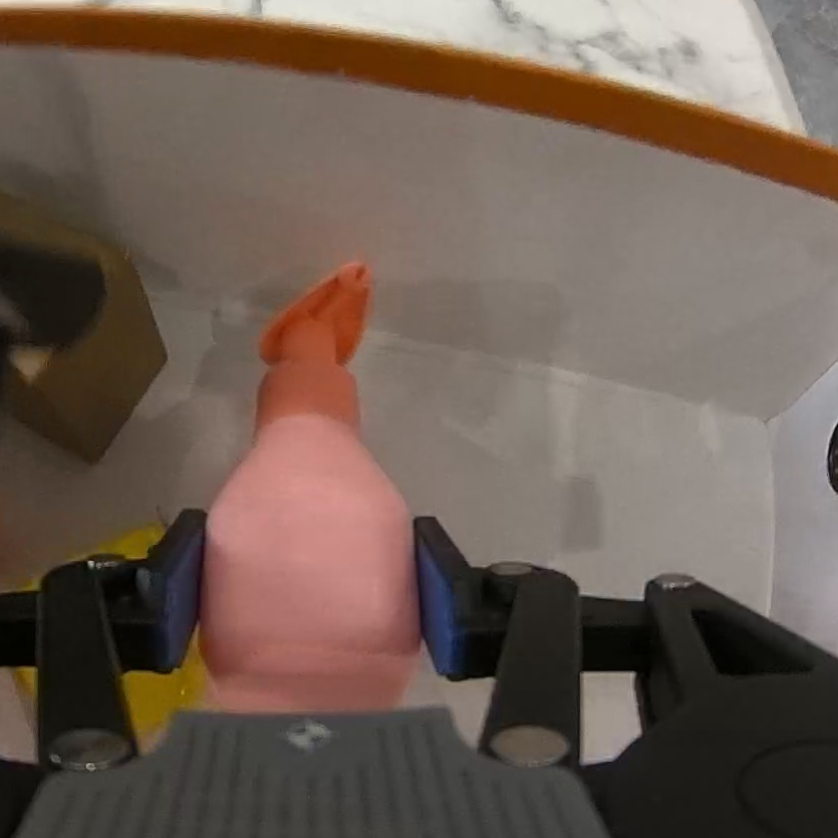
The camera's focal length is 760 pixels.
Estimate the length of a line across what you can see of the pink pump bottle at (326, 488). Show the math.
Physical span ≈ 3.1 cm
Endpoints: (218, 497), (392, 484)
Apparent span = √((392 − 218)² + (497 − 484)²) = 174 px
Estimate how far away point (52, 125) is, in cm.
18.2
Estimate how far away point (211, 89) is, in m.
0.160
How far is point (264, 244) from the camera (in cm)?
20.6
